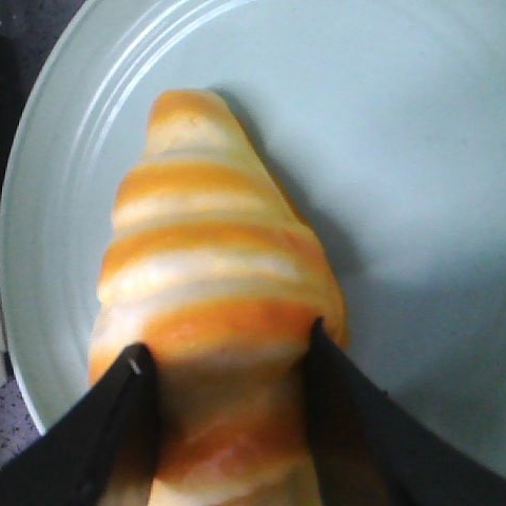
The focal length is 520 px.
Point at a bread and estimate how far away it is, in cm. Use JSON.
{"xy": [216, 274], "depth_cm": 11.2}
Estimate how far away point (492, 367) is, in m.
0.13
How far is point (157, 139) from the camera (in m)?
0.15
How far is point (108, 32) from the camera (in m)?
0.19
